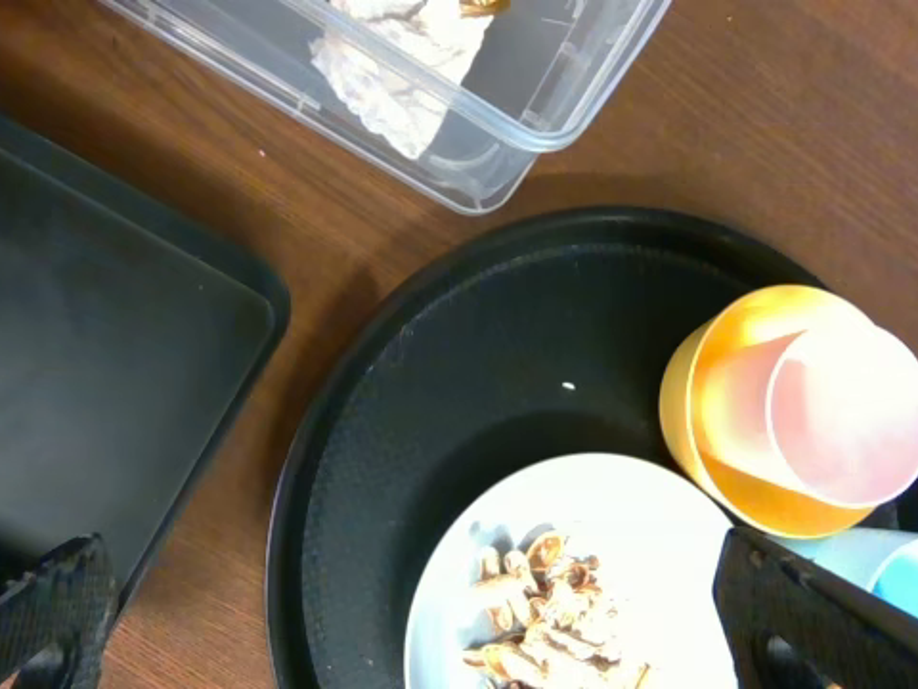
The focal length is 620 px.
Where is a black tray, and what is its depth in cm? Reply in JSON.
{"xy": [565, 303], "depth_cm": 33.0}
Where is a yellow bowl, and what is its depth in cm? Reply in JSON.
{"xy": [777, 309], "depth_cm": 29.6}
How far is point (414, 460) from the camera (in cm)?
31.2
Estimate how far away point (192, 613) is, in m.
0.291
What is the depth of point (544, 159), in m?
0.340
